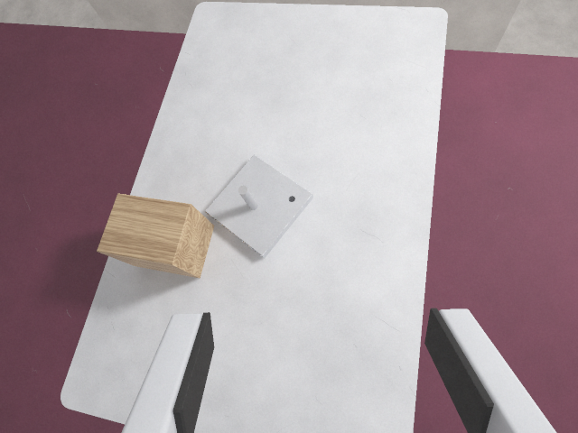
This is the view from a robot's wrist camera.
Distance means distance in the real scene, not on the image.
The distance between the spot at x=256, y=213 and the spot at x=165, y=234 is 3 inches.
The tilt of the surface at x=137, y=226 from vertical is 90 degrees.
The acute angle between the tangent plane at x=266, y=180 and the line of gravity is 90 degrees.
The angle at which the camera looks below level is 69 degrees.
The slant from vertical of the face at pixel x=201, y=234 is 0 degrees.
